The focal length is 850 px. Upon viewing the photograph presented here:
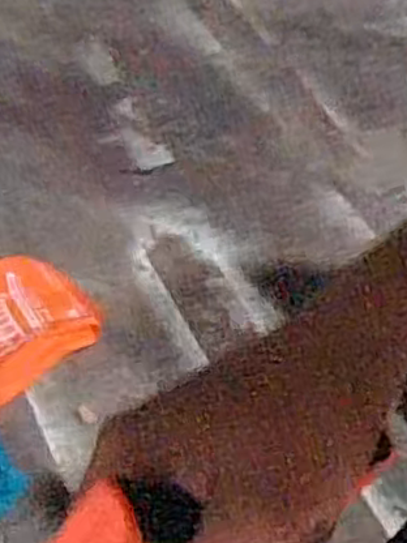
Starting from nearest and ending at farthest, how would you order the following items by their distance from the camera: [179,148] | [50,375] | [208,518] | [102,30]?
[208,518], [50,375], [179,148], [102,30]

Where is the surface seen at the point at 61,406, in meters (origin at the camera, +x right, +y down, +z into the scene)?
(-0.250, 0.238, 1.483)

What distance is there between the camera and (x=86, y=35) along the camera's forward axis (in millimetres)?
2173

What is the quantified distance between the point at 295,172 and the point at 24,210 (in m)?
0.624

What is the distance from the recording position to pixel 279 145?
2.076 m

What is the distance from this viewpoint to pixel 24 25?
2.216m

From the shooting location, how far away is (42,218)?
1787mm

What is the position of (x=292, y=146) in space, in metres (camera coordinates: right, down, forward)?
(0.212, -0.295, 2.088)

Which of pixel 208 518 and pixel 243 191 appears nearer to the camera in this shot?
pixel 208 518

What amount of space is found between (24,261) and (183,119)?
23.52 inches

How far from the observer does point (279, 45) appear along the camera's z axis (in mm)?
2256

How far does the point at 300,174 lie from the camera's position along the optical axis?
1974mm

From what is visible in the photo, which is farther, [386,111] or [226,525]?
[386,111]

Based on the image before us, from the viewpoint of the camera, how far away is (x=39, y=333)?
61.12 inches

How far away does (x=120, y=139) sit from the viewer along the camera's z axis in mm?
1937

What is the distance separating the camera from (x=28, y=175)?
1866 millimetres

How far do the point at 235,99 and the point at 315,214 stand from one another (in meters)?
0.364

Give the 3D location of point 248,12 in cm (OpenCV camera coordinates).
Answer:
(12.6, -73.5, 251.7)

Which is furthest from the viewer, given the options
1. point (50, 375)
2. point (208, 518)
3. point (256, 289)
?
point (256, 289)

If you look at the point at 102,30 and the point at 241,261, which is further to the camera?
the point at 102,30

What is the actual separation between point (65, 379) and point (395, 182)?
0.960 metres

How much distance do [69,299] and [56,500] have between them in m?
0.406

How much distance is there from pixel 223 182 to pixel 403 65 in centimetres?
78.4
